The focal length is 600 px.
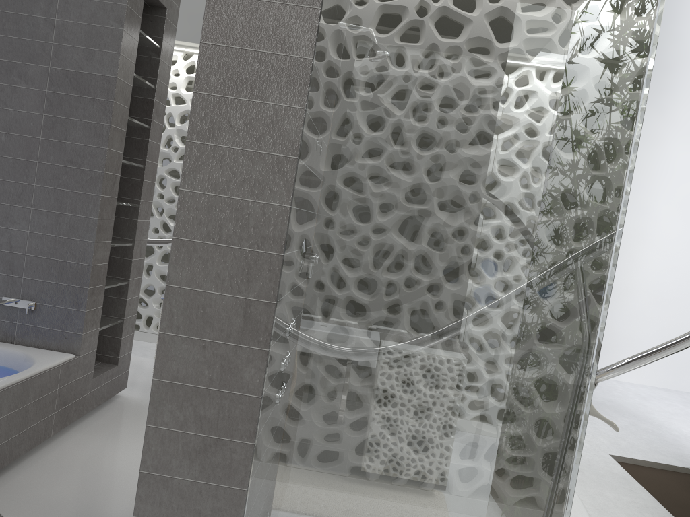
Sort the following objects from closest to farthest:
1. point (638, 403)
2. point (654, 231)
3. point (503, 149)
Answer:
point (503, 149)
point (638, 403)
point (654, 231)

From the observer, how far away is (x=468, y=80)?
1.59 metres

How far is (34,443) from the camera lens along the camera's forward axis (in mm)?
3075

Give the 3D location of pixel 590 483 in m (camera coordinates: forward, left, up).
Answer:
(4.37, -1.80, -1.64)

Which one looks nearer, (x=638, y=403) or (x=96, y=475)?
(x=96, y=475)

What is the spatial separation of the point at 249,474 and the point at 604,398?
660 cm

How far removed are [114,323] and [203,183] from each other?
2574 millimetres

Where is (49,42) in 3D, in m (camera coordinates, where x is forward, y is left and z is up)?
(3.34, 1.65, 1.21)

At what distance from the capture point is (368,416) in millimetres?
1644

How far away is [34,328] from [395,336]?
264cm

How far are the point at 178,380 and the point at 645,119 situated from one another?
839cm

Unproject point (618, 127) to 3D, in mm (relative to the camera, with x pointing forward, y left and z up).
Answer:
(1575, -720, 345)

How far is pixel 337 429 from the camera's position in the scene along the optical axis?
1650mm

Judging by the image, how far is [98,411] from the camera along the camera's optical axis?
384 cm

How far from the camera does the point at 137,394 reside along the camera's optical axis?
14.1ft

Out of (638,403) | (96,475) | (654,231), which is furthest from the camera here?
(654,231)

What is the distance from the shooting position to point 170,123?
24.5 feet

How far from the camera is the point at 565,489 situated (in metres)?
1.63

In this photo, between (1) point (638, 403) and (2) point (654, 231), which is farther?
(2) point (654, 231)

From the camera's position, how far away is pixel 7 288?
3.43 meters

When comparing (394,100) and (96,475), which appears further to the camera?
(96,475)

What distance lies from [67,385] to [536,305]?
275 centimetres

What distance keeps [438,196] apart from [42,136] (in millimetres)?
2690
